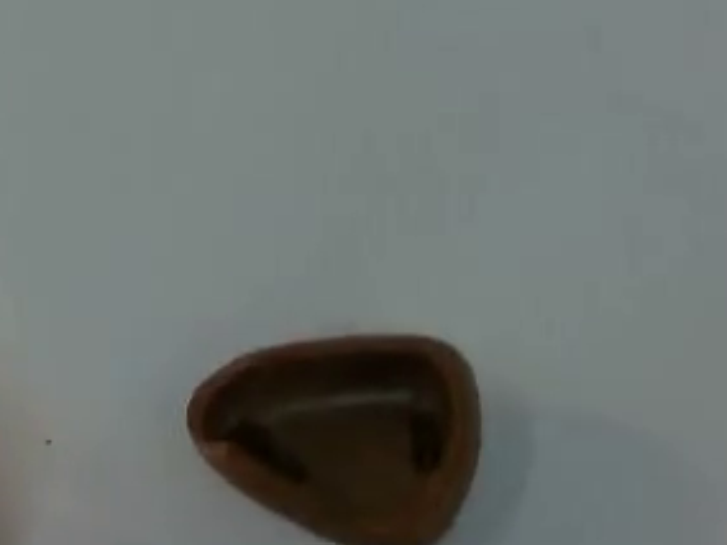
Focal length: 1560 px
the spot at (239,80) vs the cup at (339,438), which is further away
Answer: the spot at (239,80)
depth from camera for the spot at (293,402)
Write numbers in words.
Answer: five hundred seven millimetres
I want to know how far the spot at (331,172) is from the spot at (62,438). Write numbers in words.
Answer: one hundred forty-two millimetres
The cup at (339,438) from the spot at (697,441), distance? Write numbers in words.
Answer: one hundred fifteen millimetres
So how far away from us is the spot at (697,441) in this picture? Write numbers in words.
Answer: five hundred twelve millimetres
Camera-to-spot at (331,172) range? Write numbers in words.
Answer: five hundred eighty millimetres
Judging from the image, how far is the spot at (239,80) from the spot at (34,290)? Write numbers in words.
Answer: one hundred nineteen millimetres
